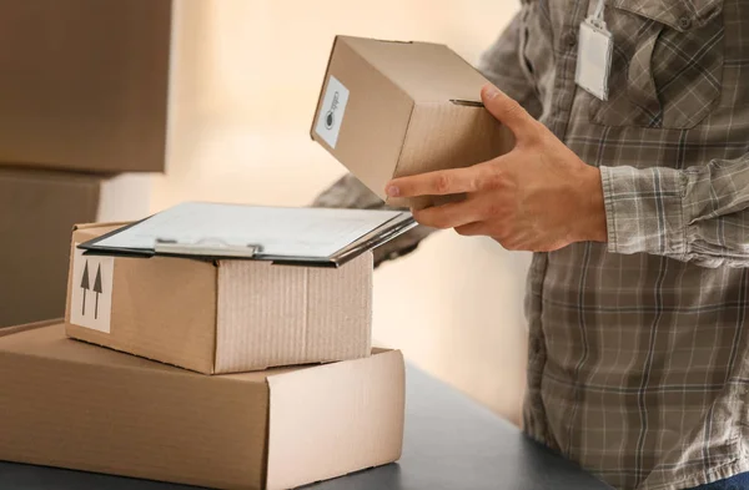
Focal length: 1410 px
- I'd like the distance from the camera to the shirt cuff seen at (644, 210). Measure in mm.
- Looks like 1371 mm.
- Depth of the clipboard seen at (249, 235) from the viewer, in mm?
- Looks like 1232 mm.
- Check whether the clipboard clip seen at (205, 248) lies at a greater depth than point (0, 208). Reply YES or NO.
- NO
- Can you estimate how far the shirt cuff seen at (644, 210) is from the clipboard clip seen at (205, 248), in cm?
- 45.2 cm or so.
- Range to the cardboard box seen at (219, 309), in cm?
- Depth: 117.7 cm.
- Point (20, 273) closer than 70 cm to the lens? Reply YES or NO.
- NO
